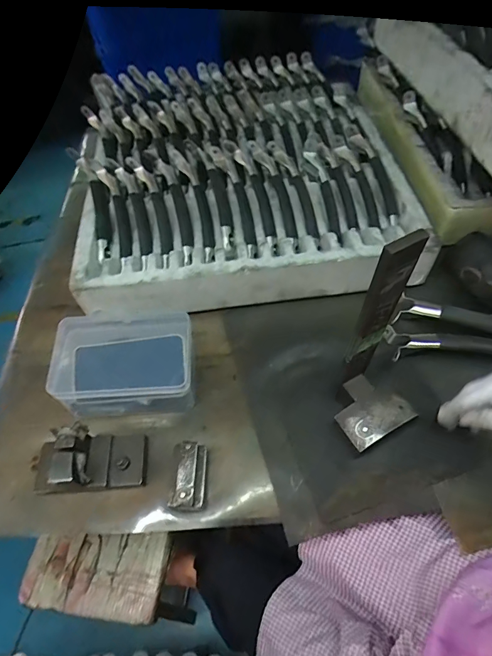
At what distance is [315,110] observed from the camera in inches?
29.52

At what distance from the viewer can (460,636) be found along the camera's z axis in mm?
376

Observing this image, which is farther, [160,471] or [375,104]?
[375,104]

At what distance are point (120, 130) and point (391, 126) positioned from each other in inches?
20.89

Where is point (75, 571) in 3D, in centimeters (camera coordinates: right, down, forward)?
(-34.4, 49.2, 77.7)

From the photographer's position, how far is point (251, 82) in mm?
816

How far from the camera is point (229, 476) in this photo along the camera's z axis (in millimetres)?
489

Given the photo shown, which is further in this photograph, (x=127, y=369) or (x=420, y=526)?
(x=127, y=369)

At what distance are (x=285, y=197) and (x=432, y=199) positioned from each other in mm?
260

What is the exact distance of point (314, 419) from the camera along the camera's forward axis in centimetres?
51.0

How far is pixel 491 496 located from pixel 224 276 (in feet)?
1.44

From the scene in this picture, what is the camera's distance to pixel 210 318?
0.62 metres

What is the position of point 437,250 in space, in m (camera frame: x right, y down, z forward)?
(0.280, -0.114, 0.565)

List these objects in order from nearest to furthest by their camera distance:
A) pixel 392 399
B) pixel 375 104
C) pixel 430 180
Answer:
pixel 392 399 → pixel 430 180 → pixel 375 104

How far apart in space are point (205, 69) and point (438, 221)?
1.844 ft

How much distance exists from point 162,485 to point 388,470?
28.1 cm

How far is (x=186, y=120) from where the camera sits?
2.422ft

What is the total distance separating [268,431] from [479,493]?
0.27 meters

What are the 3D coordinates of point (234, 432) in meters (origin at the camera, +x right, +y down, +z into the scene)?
(-0.015, 0.139, 0.514)

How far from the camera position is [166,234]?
0.63 m

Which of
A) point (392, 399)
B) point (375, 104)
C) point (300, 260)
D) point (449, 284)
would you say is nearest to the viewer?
point (392, 399)

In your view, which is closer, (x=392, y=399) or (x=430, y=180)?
(x=392, y=399)

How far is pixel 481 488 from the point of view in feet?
1.55
